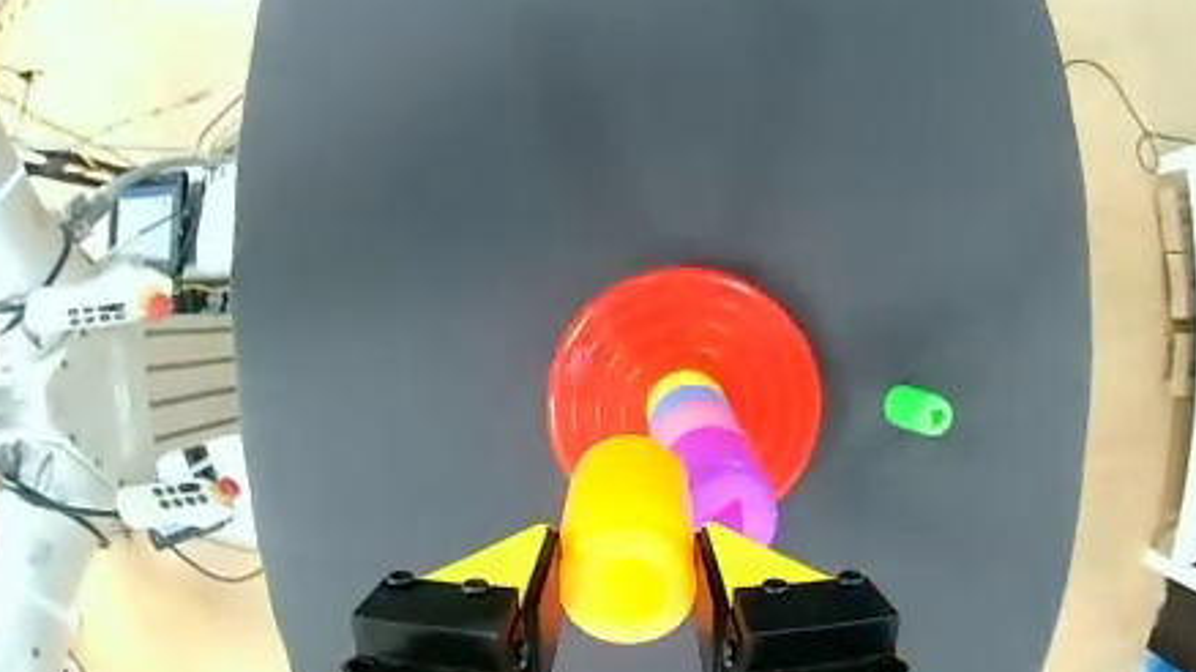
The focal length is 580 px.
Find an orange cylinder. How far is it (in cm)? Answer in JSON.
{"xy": [629, 542], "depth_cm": 10.5}
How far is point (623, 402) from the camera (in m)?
0.344
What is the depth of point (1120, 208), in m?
1.078
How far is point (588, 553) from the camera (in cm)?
10.4
